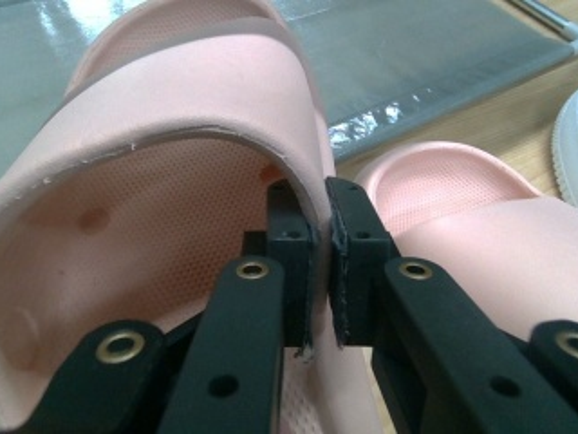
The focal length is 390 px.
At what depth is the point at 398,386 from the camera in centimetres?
7.4

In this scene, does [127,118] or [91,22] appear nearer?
[127,118]

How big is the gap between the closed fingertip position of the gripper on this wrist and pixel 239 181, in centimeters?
4.5

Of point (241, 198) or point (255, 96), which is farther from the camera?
point (241, 198)

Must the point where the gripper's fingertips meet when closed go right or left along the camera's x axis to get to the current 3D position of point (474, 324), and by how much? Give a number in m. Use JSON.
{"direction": "right", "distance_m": 0.025}

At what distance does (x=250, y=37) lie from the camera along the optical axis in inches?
5.38

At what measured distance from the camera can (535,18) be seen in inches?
13.48

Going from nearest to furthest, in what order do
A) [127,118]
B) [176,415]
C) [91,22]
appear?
1. [176,415]
2. [127,118]
3. [91,22]

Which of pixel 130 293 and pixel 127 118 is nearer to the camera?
pixel 127 118

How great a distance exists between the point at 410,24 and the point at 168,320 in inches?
11.89

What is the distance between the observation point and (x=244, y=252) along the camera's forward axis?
0.298 feet

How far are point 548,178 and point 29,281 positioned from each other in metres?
0.275

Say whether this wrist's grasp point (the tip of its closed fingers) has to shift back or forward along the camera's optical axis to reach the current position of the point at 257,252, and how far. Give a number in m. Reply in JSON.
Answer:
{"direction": "back", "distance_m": 0.017}

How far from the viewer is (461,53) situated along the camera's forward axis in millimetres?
304

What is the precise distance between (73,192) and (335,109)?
0.182m

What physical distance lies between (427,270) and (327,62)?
24.3cm

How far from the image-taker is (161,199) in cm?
14.3

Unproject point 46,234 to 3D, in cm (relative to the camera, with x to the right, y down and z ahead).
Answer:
(-7.0, 0.5, 11.1)

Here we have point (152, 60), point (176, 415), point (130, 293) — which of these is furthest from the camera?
point (130, 293)

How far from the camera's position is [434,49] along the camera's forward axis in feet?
0.999

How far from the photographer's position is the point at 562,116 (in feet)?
0.810

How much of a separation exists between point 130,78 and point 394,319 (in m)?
0.085

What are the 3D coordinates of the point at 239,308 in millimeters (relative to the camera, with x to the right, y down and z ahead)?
(-8, 15, 66)

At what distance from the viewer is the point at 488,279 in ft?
0.441

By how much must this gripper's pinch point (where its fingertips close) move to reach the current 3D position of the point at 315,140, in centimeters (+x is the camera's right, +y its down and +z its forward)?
(0.3, -1.7, 0.3)

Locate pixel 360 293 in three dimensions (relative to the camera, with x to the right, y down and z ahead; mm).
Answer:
(15, 17, 84)
